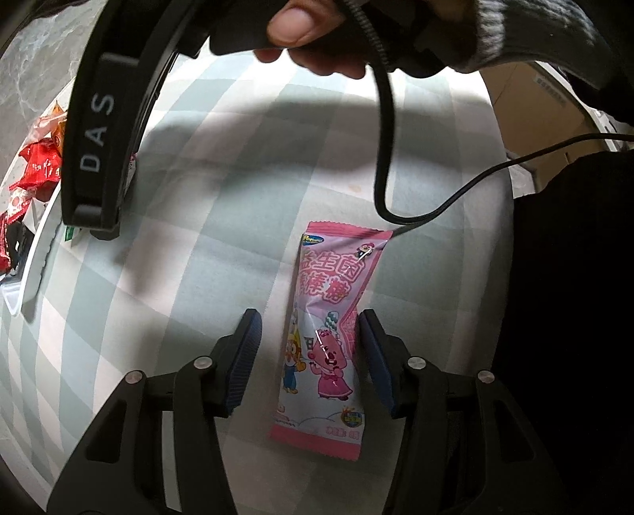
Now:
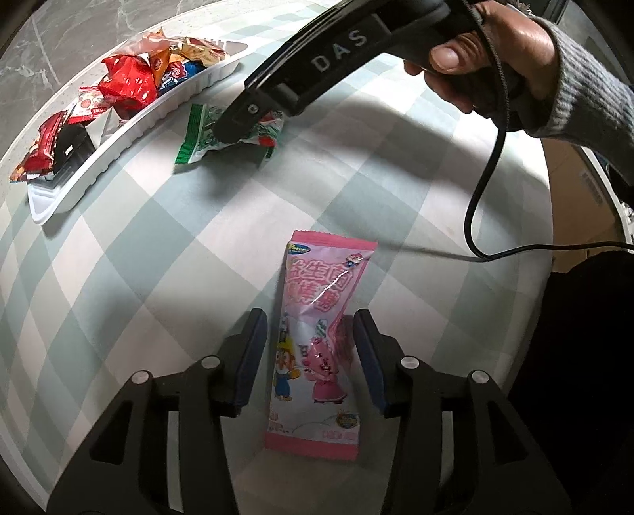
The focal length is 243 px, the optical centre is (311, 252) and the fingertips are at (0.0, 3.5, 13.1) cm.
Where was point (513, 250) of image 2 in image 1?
[462, 190]
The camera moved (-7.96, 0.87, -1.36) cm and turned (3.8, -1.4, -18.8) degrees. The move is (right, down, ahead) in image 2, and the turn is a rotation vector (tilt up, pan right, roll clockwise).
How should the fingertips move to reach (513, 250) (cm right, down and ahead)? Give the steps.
In image 1: (462, 190)
Lens distortion: too large to triangulate
Estimated depth: about 17.2 cm
Right of the camera: about 19.2 cm
Down from the camera: about -0.1 cm
From the fingertips = (right, down, depth) - fingertips = (19.2, -0.1, 17.2) - (0.0, 3.5, 13.1) = (19.2, -3.6, 4.1) cm
Between the fingers? no
